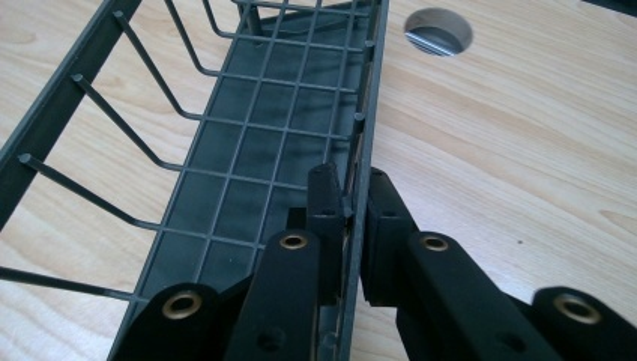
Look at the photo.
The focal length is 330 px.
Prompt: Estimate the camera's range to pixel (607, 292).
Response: 15.9 cm

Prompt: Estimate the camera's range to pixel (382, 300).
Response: 8.3 cm

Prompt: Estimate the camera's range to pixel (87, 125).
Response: 20.6 cm

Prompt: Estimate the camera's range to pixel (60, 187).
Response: 18.8 cm

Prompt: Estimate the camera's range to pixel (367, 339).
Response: 15.2 cm

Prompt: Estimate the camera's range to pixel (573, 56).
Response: 22.2 cm

